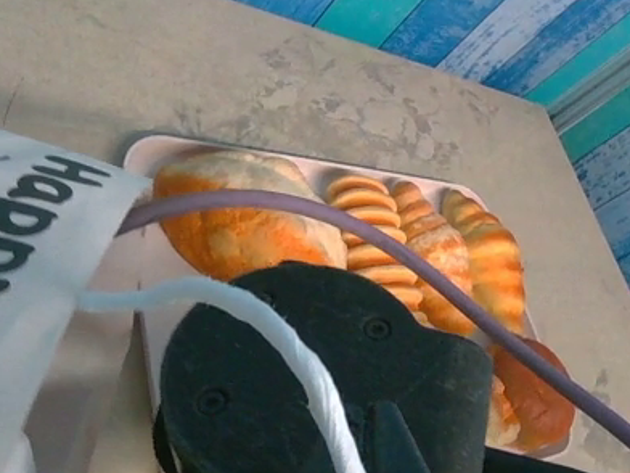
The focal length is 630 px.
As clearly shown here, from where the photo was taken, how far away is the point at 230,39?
21.64 inches

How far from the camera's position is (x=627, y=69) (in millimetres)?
834

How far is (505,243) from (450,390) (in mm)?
456

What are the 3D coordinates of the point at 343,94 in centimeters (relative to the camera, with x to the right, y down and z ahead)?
(2.8, -13.9, 61.2)

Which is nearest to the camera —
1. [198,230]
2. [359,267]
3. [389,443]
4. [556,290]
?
[389,443]

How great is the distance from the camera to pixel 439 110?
0.71m

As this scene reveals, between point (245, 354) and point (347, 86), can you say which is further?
point (347, 86)

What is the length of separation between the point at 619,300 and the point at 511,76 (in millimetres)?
325

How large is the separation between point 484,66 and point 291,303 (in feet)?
2.39

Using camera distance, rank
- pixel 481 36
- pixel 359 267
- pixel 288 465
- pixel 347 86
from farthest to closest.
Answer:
pixel 481 36, pixel 347 86, pixel 359 267, pixel 288 465

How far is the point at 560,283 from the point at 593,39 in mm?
348

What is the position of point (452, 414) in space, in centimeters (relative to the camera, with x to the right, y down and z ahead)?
(2.7, 3.5, 12.3)

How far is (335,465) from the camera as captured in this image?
0.07m

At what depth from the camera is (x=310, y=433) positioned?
122mm

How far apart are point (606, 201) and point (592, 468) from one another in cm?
43.9

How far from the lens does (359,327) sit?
0.452ft

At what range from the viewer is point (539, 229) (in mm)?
712

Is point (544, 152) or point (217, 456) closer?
point (217, 456)

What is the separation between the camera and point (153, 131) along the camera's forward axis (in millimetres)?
453

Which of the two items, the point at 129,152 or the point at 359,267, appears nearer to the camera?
the point at 129,152

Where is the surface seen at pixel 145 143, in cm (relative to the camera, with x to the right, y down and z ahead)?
(-11.5, -6.3, 43.4)

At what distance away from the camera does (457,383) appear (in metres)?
0.13

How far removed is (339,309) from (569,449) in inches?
19.88
